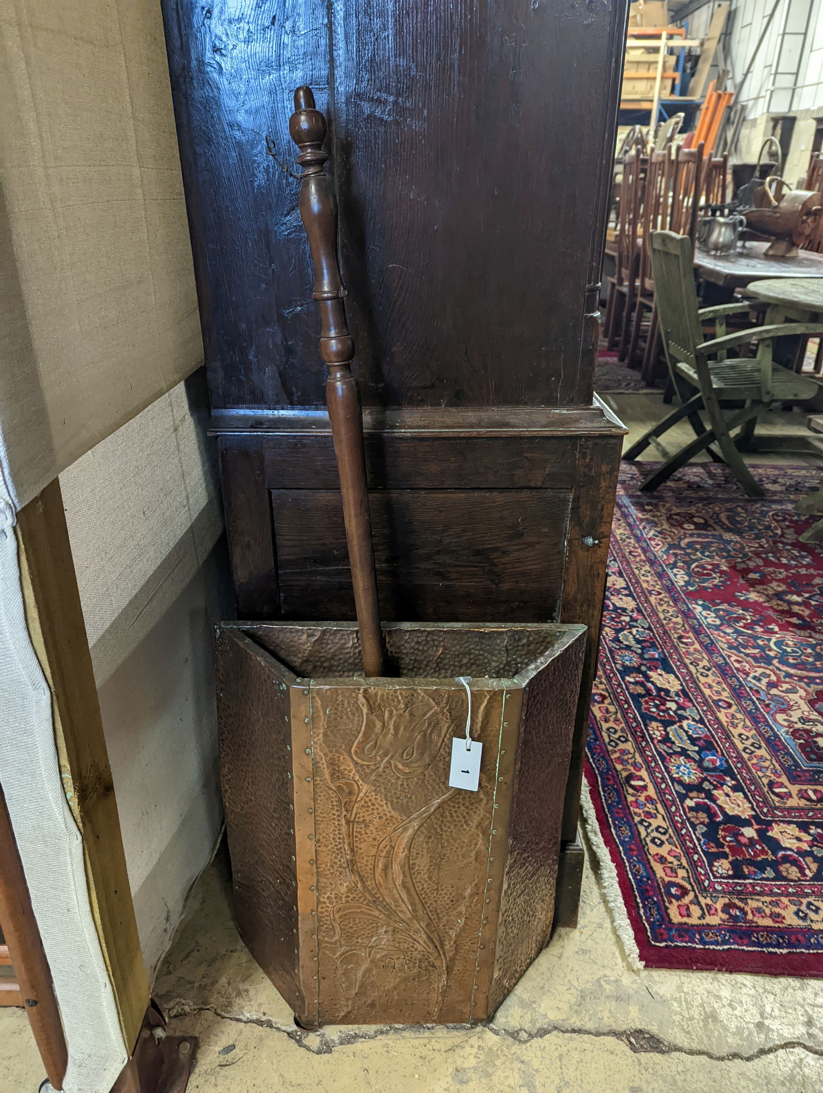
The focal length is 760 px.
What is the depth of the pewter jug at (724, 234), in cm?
448.8
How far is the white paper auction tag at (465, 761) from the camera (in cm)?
108.7
